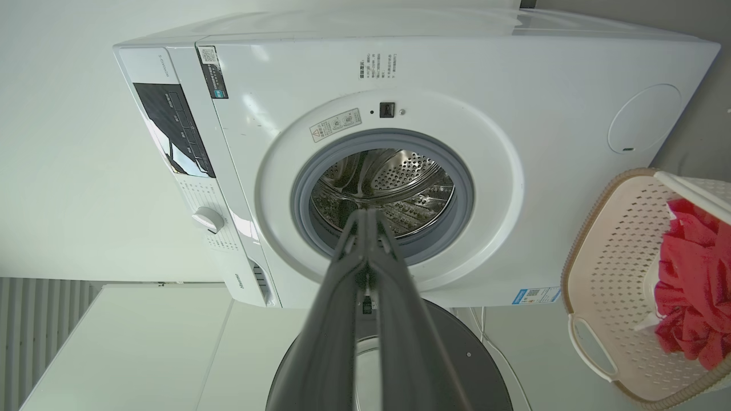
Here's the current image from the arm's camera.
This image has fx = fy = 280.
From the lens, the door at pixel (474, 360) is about 0.565 m away.
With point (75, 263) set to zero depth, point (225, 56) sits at -1.358 m.
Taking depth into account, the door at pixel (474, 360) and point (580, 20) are 0.662 m apart.
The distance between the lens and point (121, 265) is 1.727 m.
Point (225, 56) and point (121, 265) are 1.974 m apart.
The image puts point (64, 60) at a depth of 0.964 m.
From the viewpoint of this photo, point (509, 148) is 0.444 m away.
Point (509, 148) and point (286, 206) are 0.392 m apart.
